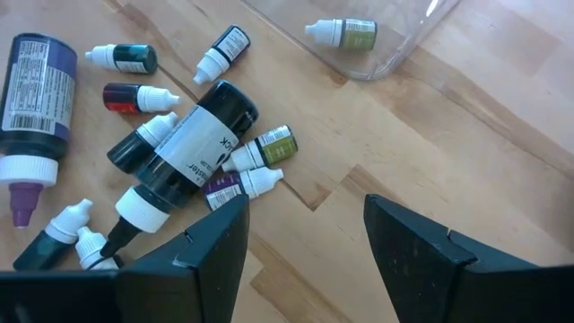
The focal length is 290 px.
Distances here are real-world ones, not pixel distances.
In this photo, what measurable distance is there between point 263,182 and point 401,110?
10.8 cm

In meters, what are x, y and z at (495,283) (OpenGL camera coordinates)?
(0.035, -0.021, -0.049)

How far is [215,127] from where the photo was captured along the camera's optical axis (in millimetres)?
167

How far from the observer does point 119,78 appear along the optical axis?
0.214m

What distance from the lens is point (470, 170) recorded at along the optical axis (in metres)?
0.189

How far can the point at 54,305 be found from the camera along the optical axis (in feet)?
0.116

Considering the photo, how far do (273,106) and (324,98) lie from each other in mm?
36

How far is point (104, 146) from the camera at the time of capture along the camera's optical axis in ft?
0.652

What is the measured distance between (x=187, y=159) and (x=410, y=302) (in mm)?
128

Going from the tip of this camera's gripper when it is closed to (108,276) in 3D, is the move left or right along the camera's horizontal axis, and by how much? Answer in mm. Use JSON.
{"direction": "left", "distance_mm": 32}

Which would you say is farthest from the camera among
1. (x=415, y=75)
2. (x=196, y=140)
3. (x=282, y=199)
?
(x=415, y=75)

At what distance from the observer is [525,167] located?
7.45 inches

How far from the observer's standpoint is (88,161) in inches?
7.71

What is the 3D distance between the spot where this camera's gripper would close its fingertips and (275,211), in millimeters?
78

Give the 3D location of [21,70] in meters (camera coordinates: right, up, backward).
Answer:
(-0.162, 0.056, -0.178)

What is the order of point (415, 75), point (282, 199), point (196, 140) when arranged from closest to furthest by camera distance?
point (196, 140), point (282, 199), point (415, 75)

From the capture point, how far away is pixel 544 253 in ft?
0.570

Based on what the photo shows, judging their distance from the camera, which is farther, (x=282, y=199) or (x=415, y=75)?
(x=415, y=75)

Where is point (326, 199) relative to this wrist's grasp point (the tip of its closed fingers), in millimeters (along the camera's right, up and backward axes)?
(15, -6, -76)

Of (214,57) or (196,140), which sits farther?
(214,57)

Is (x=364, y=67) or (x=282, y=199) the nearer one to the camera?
(x=282, y=199)

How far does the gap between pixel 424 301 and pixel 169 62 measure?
0.714 feet

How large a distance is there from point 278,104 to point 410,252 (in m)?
0.149

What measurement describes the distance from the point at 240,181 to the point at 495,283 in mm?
138

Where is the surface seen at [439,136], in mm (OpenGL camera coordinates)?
(103, 17, -196)

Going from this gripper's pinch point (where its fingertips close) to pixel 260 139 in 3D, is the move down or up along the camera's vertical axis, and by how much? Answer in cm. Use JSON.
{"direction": "up", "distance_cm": 3.2}

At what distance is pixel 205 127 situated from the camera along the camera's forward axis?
16.6 centimetres
